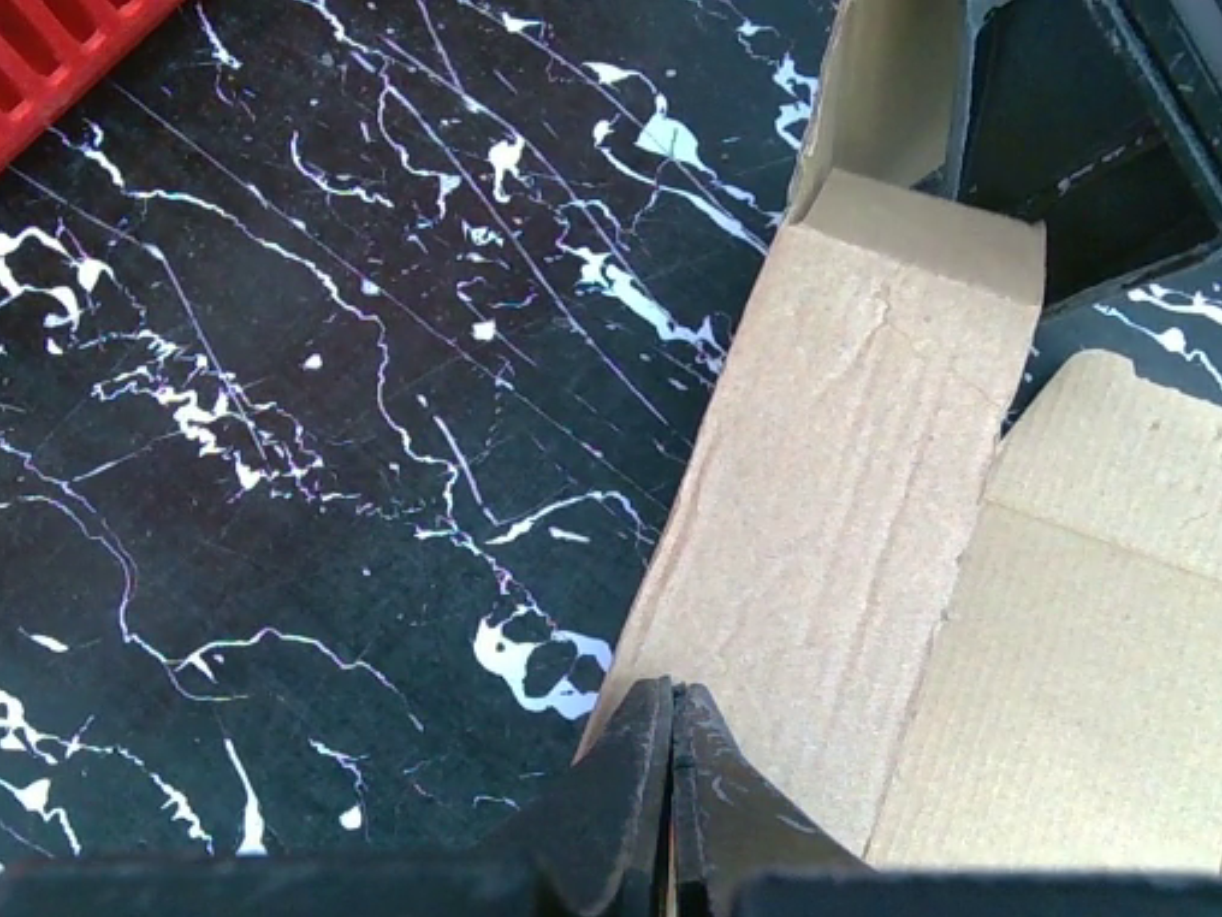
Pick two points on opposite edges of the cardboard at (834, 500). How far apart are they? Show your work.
Real size ~ 4.8 cm
Edge pixels: (695, 452), (963, 545)
Size in pixels = sqrt((963 - 695)**2 + (545 - 452)**2) = 284 px
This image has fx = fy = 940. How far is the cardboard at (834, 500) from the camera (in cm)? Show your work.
Depth = focal length * real size / size in pixels = 940 * 4.8 / 284 = 15.9 cm
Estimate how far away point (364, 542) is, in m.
0.252
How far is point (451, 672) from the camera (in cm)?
24.4
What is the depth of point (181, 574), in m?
0.250
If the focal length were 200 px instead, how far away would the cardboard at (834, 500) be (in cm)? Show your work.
Depth = focal length * real size / size in pixels = 200 * 4.8 / 284 = 3.4 cm
